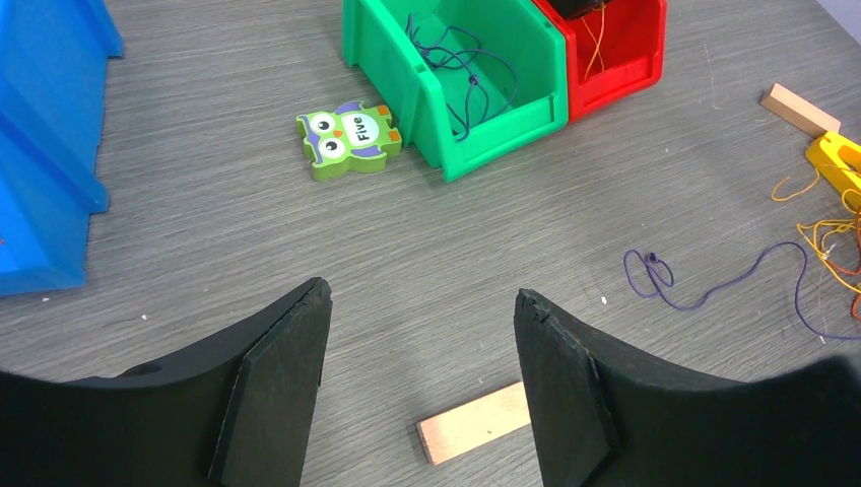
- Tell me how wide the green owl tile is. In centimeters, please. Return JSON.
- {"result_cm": 6.9}
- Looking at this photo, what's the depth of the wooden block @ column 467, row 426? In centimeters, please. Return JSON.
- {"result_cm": 25.6}
